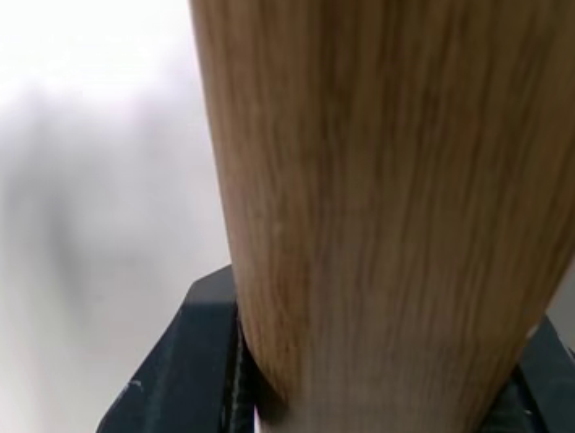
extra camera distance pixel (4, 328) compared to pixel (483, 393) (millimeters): 176
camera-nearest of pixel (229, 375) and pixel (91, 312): pixel (229, 375)
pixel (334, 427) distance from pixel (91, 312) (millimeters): 176
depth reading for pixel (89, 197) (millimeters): 277
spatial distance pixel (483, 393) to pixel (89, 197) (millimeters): 239
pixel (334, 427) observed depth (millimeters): 71
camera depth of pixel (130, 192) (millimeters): 268
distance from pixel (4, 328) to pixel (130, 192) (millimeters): 73
